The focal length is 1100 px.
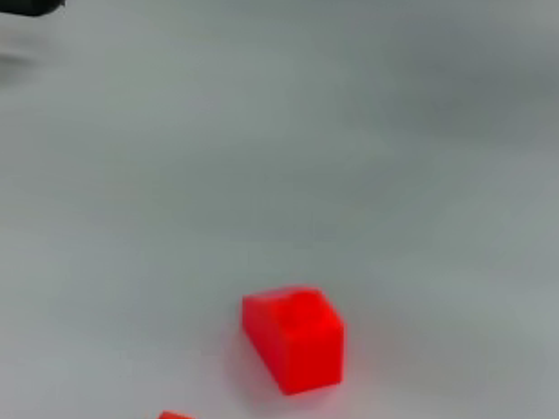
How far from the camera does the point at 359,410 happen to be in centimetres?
27.2

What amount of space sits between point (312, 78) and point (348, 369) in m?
0.170

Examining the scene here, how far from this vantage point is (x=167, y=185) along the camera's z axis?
1.181ft

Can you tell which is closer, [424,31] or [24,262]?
[24,262]

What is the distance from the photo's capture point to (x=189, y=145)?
382 millimetres

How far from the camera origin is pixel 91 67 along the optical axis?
435 mm

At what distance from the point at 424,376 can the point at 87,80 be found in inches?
8.02

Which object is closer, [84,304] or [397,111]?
[84,304]

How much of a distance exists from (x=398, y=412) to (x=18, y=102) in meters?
0.208

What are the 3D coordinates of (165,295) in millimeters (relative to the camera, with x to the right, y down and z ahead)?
(-32, 24, 310)

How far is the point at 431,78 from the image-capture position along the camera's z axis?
1.401 feet

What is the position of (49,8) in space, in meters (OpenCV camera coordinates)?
(-0.088, -0.077, 0.421)

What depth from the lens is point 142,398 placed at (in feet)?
0.897

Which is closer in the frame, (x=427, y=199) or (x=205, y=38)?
(x=427, y=199)

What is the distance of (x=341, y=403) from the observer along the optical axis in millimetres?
274

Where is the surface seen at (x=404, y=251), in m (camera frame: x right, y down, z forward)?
(0.037, 0.013, 0.329)

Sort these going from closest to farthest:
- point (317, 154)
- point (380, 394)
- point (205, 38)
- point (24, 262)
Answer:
point (380, 394)
point (24, 262)
point (317, 154)
point (205, 38)

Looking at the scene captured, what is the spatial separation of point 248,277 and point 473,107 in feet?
0.431

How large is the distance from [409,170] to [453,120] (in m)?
0.040

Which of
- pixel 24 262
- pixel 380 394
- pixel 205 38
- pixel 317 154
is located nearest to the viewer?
pixel 380 394

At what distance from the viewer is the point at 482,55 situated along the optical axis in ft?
1.458

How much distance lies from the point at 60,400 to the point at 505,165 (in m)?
0.175

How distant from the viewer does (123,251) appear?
0.328 meters
